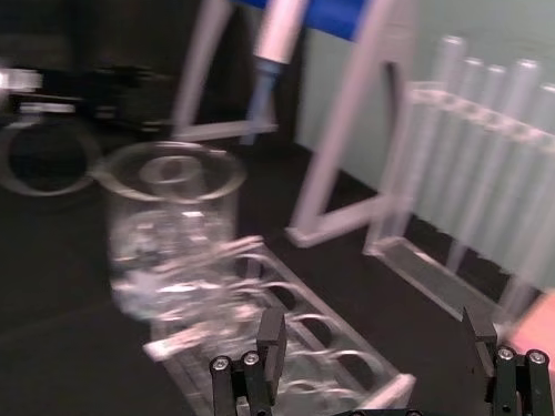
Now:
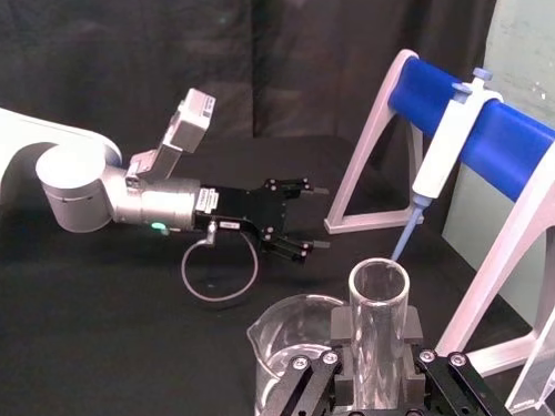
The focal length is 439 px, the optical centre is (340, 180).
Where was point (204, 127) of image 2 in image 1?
out of view
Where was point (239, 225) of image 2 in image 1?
[70, 108]
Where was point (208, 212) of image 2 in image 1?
[29, 91]
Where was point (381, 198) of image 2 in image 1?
[229, 113]
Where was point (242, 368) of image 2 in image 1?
[94, 255]
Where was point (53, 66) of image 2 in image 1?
out of view
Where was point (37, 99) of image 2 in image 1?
out of view
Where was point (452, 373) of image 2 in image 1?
on the gripper
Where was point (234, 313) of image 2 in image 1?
[75, 212]
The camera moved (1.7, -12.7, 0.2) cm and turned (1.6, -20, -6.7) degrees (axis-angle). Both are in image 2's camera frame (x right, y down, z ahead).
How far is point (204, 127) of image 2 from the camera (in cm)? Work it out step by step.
Match in image 1: out of view, so can't triangulate
Depth ≈ 36.9 cm
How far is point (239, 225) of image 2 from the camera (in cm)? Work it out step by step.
Match in image 1: (70, 108)
Lens distortion: small
Without the rotation = (70, 108) rotated by (-1.6, 20, 6.7) degrees = (258, 110)
Shift in y = 110 - 225 = -115 px
Pixels from centre = 110 - 180 = -70 px
Depth = (focal length · move down - pixels from centre · move ahead) / shift = (439 · (-12.7) - (-70) · 0.2) / (-115) = (-5575.3 - (-14)) / (-115) = -5561.3 / (-115) = 48.4 cm
